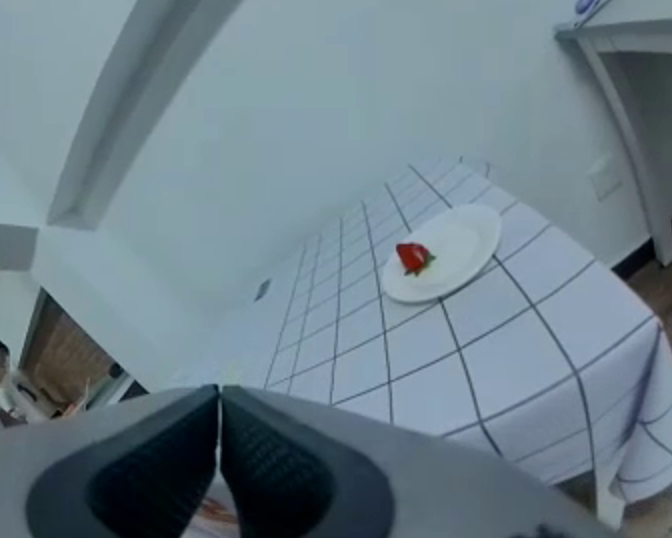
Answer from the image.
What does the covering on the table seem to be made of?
Cloth or a similar fabric
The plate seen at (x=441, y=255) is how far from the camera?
37.5cm
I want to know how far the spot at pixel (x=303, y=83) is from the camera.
63.7cm
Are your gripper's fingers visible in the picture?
Yes, at the bottom.
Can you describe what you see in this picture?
A tilted view past a dark gripper shows a red strawberry-like item on a white plate, set on a table with a white and dark checked cloth beside a pale wall.
